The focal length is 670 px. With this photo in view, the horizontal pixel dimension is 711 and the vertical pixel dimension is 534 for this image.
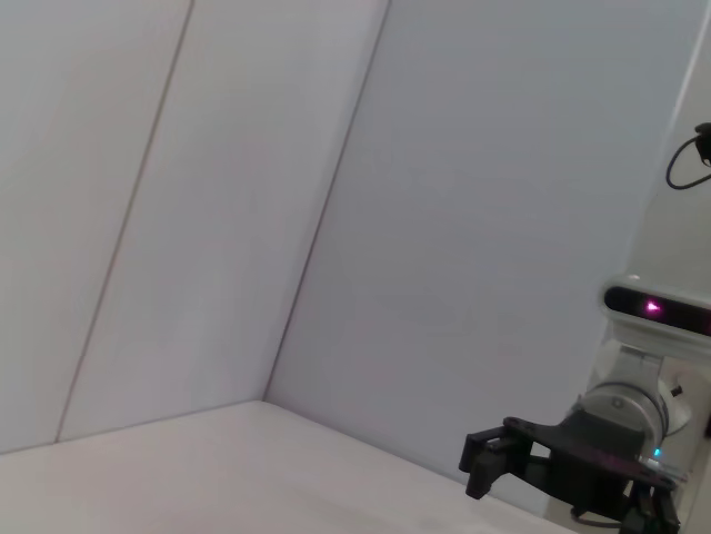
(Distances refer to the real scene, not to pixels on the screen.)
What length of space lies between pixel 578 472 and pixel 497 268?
0.470 m

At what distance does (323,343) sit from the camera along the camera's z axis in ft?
3.044

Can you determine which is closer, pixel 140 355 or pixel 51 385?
pixel 51 385

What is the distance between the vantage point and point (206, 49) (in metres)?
0.600

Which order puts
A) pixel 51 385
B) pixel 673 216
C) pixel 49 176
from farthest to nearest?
1. pixel 673 216
2. pixel 51 385
3. pixel 49 176

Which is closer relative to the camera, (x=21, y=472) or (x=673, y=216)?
(x=21, y=472)

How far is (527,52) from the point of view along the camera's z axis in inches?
33.70

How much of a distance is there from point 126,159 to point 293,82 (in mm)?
273

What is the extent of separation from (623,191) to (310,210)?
0.392 metres

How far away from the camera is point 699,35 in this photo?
2.593ft

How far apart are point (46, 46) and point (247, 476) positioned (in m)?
0.415

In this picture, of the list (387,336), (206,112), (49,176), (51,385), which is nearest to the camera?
(49,176)

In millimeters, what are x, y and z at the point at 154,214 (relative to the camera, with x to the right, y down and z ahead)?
(-172, -50, 605)

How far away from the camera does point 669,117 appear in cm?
80.2

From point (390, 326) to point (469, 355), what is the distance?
110 mm

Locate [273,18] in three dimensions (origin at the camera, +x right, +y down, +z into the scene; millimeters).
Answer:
(-75, -253, 686)

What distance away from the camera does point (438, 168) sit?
88.9 centimetres

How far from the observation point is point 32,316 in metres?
0.510

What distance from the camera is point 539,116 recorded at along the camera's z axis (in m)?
0.849

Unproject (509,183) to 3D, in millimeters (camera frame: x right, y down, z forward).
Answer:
(204, -110, 858)

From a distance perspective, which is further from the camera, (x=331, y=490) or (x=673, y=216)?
(x=673, y=216)

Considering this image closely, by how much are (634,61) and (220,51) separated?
0.498 m

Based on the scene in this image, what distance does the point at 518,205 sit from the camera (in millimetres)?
853
